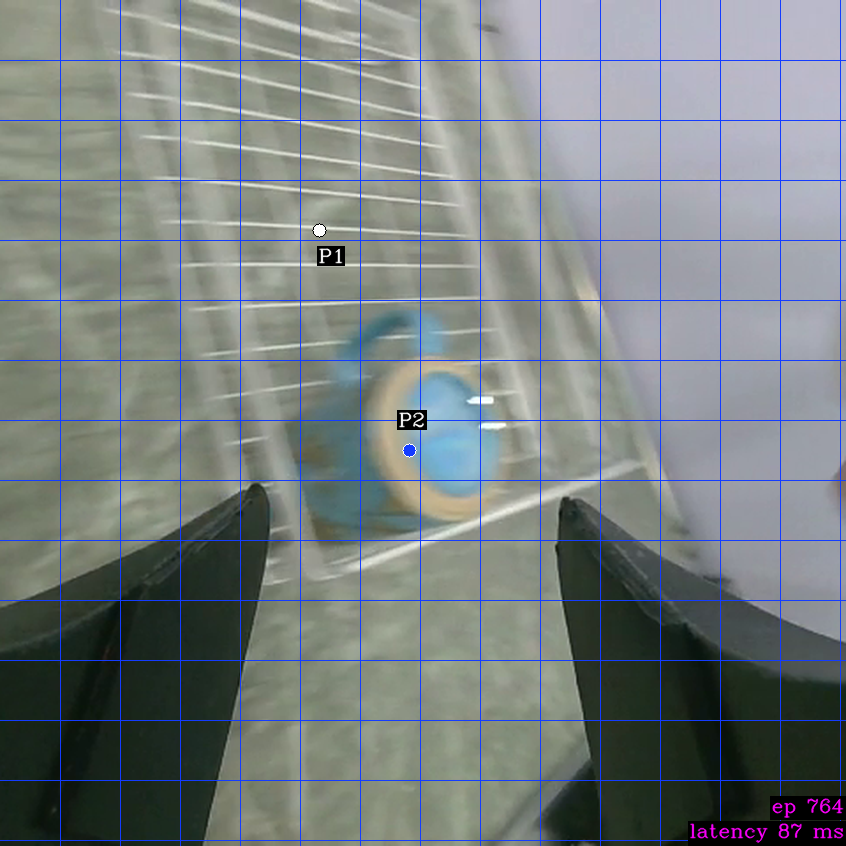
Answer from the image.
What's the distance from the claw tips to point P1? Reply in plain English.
About 41.5 cm from point P1.
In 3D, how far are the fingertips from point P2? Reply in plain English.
Looks like 17.0 cm.
